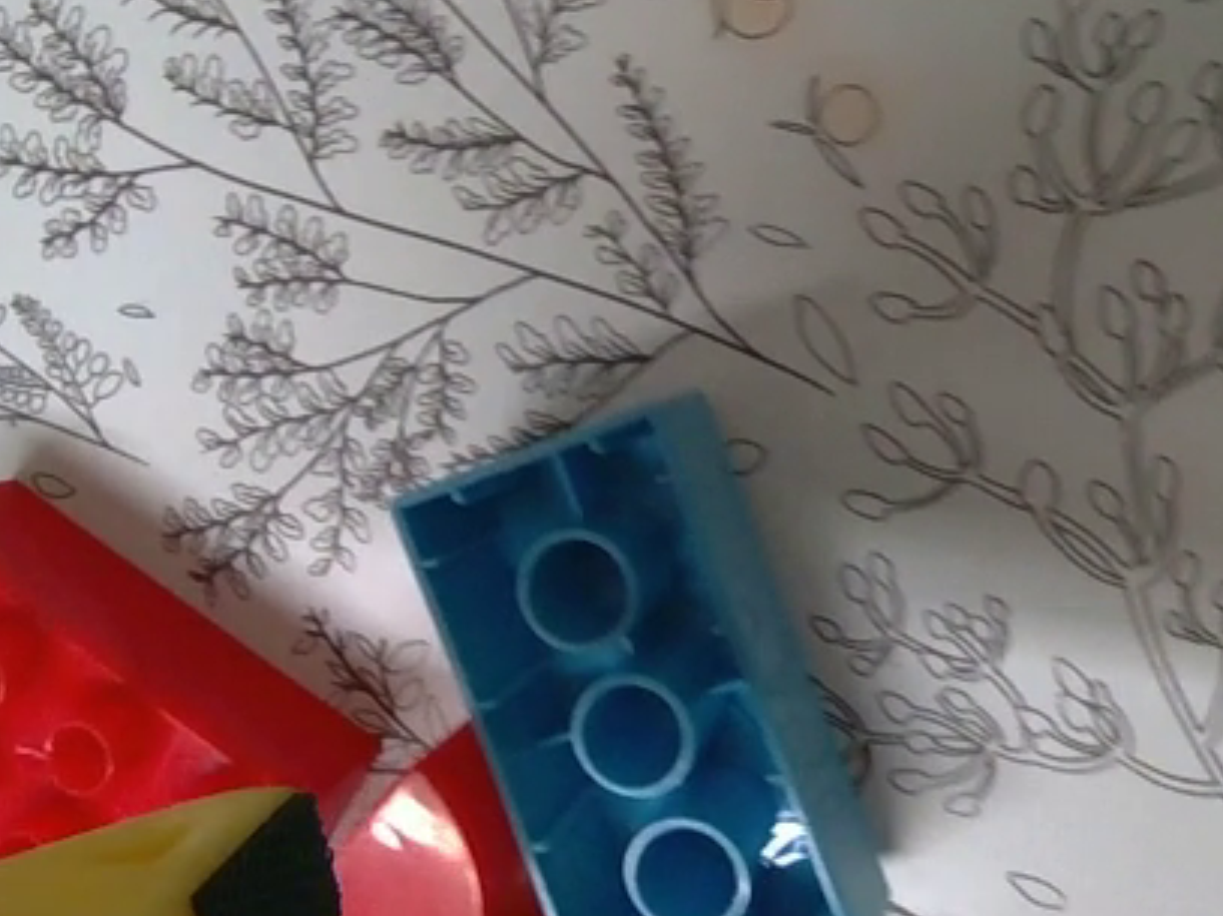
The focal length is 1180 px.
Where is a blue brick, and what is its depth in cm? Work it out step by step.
Location: (590, 572)
Edge pixels: (504, 793), (805, 680)
Apparent span = sqrt((805 - 504)**2 + (793 - 680)**2) = 322 px
Actual span ~ 3.4 cm
Distance from the camera = focal length * actual span / apparent span = 1180 * 3.4 / 322 = 12.5 cm
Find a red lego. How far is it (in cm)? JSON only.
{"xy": [31, 692], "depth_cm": 13.7}
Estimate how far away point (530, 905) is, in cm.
12.8
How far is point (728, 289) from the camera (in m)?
0.138
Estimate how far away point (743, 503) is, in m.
0.138
